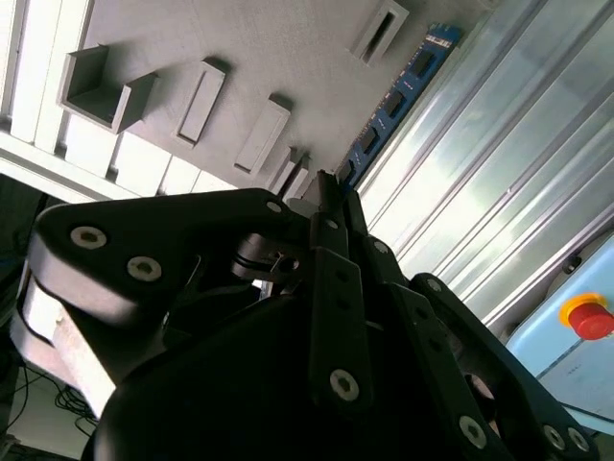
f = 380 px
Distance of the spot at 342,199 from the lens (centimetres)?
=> roughly 14.6 centimetres
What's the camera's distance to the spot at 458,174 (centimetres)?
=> roughly 28.6 centimetres
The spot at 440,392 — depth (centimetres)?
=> roughly 7.1 centimetres
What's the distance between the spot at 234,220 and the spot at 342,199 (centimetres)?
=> roughly 5.8 centimetres
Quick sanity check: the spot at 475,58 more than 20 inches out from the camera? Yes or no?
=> no
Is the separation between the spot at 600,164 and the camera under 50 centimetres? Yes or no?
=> yes
